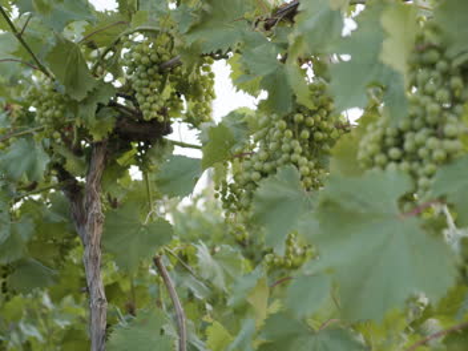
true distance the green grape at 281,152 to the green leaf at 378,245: 35.6 cm.
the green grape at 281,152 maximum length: 20.6 cm.
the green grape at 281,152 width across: 9.4 cm.
